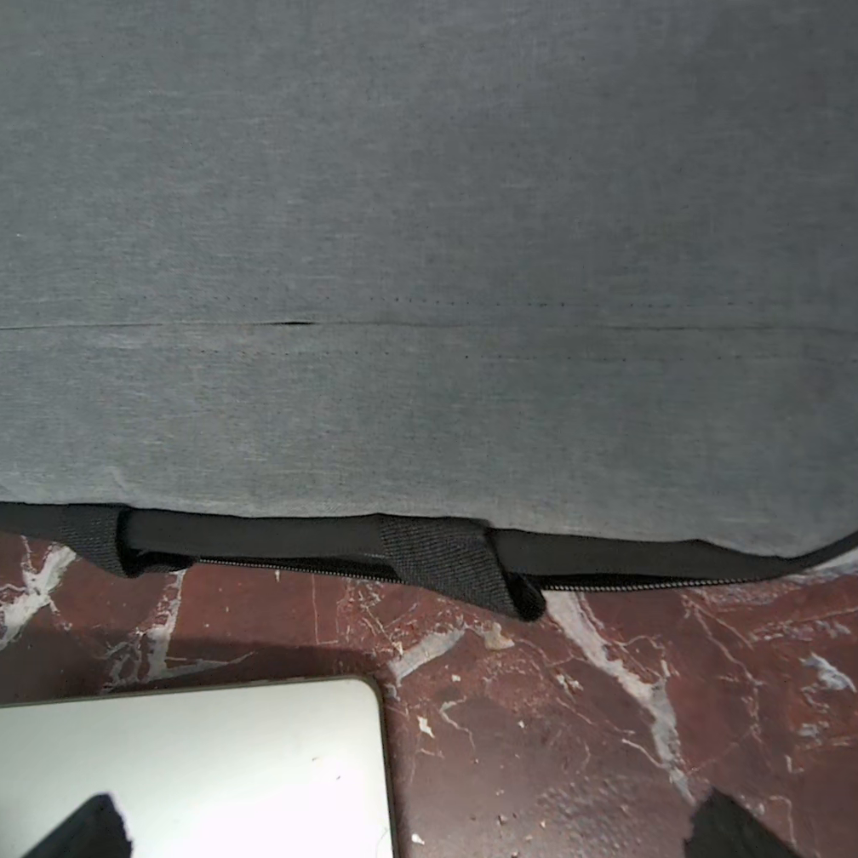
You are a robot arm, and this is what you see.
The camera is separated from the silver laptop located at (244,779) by 0.23m.
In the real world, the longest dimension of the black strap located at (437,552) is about 0.05m.
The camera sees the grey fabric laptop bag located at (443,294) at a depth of 0.19m.
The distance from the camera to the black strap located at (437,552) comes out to 0.18m.
